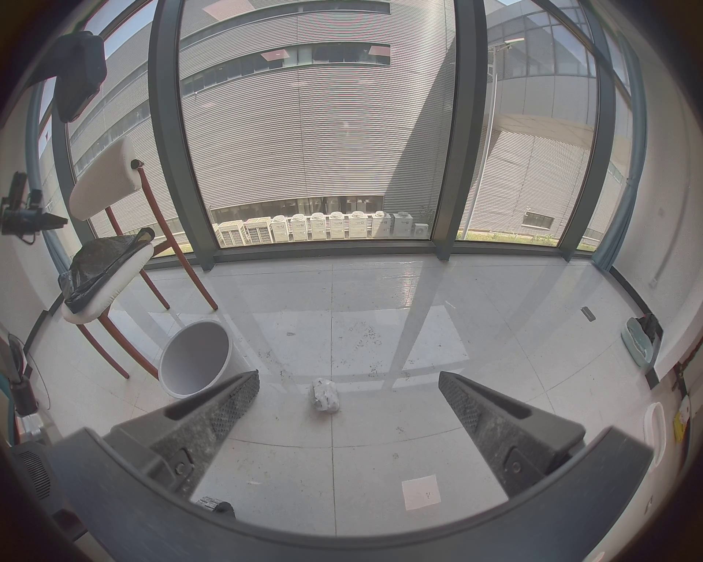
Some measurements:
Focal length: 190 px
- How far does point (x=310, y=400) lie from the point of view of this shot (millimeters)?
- 526 millimeters.
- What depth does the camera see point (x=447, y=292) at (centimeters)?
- 88.6 centimeters.
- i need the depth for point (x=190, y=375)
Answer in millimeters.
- 435 millimeters.
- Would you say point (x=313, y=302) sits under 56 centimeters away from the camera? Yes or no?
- No.
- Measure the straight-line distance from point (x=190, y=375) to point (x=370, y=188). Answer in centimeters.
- 113.0 centimeters.
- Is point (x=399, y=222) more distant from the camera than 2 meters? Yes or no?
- No.
